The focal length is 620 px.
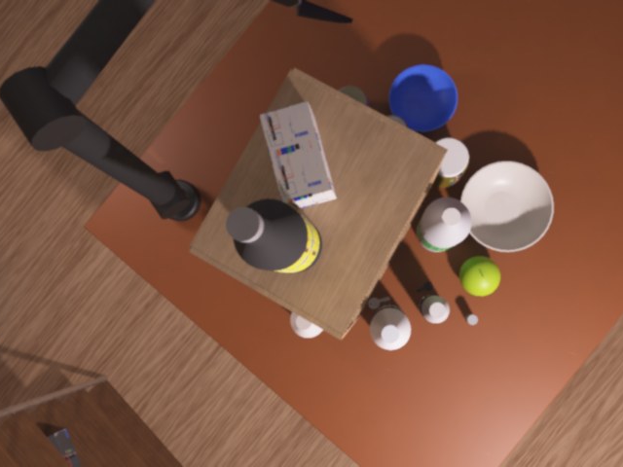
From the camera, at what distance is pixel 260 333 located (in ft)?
4.48

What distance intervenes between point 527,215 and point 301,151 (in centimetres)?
72.1

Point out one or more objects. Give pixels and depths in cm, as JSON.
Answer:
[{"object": "bottle", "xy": [444, 224], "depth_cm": 104.6}, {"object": "bowl", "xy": [508, 206], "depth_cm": 131.8}]

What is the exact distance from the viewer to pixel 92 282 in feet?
7.38

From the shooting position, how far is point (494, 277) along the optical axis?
1245 mm

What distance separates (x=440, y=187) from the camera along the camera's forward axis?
133.5 cm

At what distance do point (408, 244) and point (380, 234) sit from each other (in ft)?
1.75

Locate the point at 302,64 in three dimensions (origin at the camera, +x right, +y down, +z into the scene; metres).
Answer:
(-0.021, -0.384, 1.403)

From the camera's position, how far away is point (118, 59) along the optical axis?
7.563ft

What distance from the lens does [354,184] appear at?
0.83 metres

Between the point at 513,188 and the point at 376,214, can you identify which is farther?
the point at 513,188

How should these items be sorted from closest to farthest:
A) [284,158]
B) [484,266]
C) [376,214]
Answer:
[284,158] → [376,214] → [484,266]

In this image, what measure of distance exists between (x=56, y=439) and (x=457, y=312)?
3.987 ft

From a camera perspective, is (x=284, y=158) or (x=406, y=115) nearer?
(x=284, y=158)

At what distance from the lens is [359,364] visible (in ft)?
4.38

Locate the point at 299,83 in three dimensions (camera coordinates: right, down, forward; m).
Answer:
(-0.017, -0.208, 0.854)

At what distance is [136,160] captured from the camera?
1.04m

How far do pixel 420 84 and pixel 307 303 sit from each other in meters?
0.72
